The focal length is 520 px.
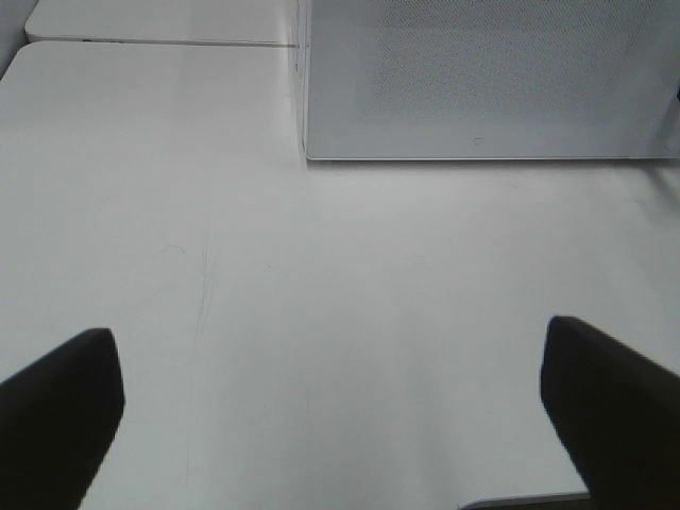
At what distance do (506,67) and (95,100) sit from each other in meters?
0.448

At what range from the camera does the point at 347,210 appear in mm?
512

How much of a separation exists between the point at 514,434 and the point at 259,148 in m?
0.368

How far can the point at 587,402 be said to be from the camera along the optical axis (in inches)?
4.12

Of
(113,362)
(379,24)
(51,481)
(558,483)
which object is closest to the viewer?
(51,481)

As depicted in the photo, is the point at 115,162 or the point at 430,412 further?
the point at 115,162

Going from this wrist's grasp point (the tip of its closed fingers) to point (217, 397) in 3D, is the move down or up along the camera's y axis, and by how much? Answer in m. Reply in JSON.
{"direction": "down", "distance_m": 0.089}

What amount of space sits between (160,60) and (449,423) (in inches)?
21.64

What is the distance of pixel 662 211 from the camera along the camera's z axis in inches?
21.04

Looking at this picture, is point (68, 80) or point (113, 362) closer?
point (113, 362)

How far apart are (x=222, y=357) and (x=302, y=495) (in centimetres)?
11.6

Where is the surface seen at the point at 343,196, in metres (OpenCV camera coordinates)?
(0.006, -0.036, 0.524)

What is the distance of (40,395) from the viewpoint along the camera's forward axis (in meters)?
0.090

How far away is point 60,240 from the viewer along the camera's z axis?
46.9 centimetres

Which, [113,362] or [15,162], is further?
[15,162]

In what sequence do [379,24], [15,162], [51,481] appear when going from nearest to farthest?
[51,481] → [379,24] → [15,162]

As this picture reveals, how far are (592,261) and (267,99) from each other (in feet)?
1.292

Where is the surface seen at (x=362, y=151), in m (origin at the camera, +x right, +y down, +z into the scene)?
(0.025, -0.081, 0.530)

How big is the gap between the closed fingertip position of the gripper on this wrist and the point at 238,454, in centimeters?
27.3

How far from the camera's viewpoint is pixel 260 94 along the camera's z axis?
0.631 metres

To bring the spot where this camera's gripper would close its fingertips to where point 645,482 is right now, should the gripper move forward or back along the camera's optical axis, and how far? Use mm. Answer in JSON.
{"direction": "back", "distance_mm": 33}

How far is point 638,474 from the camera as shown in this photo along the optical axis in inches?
3.54

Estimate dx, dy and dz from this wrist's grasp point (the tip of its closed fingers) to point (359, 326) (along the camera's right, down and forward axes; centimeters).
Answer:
(1.8, 4.6, 30.7)

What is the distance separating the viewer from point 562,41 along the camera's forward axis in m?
0.460

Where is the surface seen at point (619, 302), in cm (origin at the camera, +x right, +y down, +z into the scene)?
(24.4, 6.1, 45.8)

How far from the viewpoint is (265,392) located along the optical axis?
38.7 cm

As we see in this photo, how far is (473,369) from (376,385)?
0.077 meters
